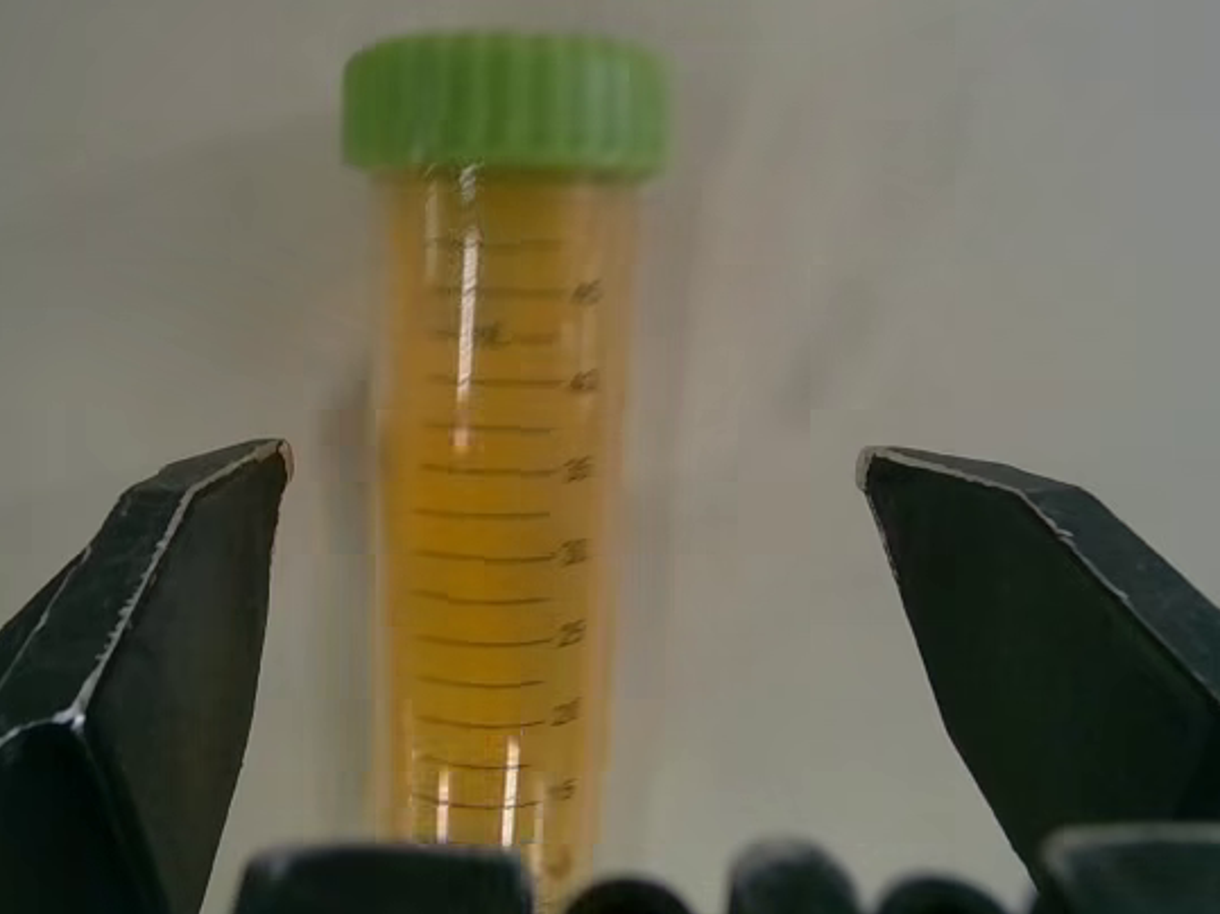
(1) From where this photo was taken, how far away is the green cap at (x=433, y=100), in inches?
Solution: 3.7 in.
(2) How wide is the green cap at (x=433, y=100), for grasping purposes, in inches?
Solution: I'd say 0.5 in.
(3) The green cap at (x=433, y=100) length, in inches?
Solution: I'd say 1.5 in.
